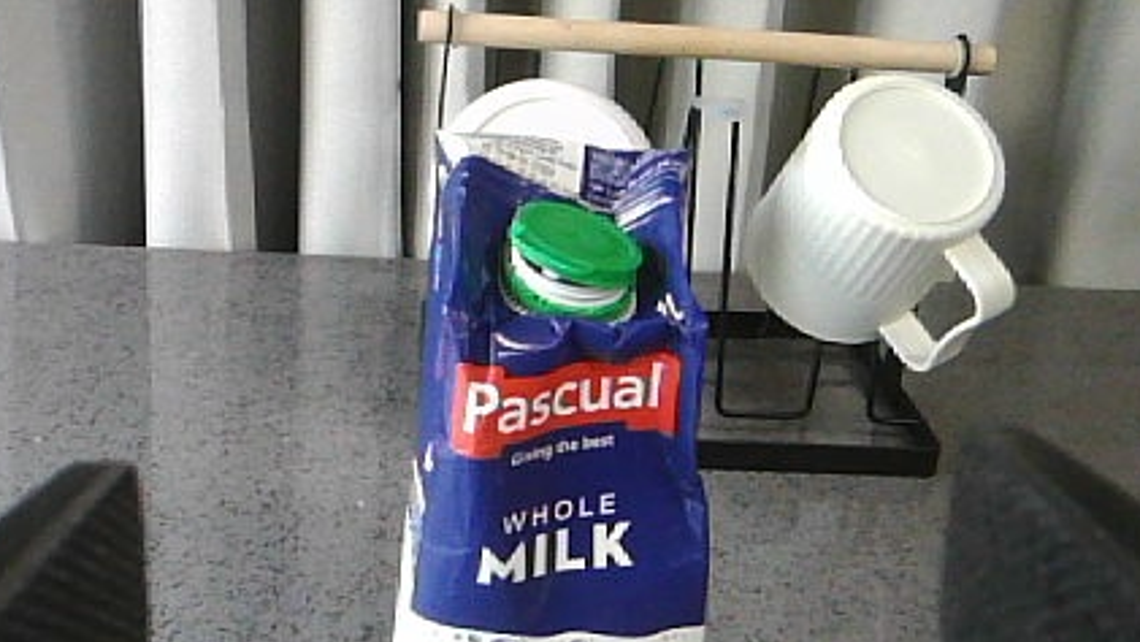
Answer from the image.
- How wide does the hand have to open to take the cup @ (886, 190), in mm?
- about 101 mm
